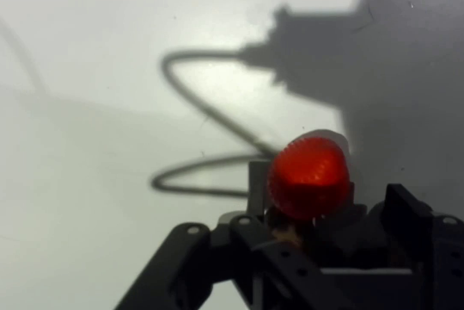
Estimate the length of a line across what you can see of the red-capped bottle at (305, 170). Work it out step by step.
Physical size: about 4.3 cm
Opposite edges: (299, 139), (316, 217)
Size in the image = sqrt((316 - 299)^2 + (217 - 139)^2) = 80 px
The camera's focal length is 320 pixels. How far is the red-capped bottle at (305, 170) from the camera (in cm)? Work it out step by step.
Distance = focal length * physical size / size in the image = 320 * 4.3 / 80 = 17.2 cm
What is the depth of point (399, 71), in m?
0.180
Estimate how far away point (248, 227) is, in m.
0.117
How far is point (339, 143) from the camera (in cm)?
19.4
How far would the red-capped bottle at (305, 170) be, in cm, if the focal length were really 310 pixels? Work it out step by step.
Distance = focal length * physical size / size in the image = 310 * 4.3 / 80 = 16.7 cm
